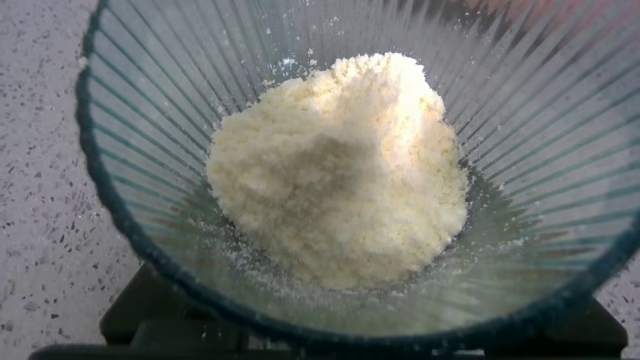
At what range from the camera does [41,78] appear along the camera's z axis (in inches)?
7.55

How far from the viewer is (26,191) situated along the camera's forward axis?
16.7 centimetres

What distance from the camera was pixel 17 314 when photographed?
14.6 centimetres

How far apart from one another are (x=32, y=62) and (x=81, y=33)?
0.034 m

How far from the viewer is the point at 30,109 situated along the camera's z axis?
0.185 m

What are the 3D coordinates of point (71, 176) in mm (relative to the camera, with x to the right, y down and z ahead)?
(-127, -1, 168)

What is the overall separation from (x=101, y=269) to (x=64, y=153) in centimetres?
7.0

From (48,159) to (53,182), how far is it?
0.015m

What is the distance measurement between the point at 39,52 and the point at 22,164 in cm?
7.7

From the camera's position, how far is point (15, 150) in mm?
176

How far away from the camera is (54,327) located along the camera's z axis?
5.62 inches

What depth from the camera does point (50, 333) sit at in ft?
0.466

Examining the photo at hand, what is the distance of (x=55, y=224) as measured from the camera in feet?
0.523

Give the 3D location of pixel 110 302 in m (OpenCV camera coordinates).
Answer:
(-0.092, 0.056, 0.144)

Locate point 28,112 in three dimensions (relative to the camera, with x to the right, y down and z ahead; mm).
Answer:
(-164, -38, 184)

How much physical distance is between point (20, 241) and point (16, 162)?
0.046m

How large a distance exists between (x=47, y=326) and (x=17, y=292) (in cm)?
2.4

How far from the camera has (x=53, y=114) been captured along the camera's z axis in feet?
0.598
